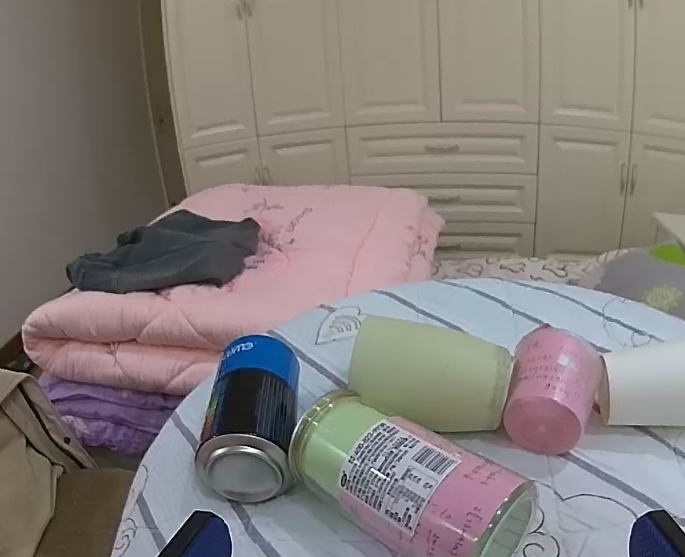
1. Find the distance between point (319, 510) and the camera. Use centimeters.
Around 27.8cm
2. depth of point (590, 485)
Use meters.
Around 0.258m
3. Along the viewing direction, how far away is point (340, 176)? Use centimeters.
Around 211.0cm
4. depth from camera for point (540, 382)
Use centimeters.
Around 28.5cm
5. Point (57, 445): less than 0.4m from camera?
No
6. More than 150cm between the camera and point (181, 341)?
No
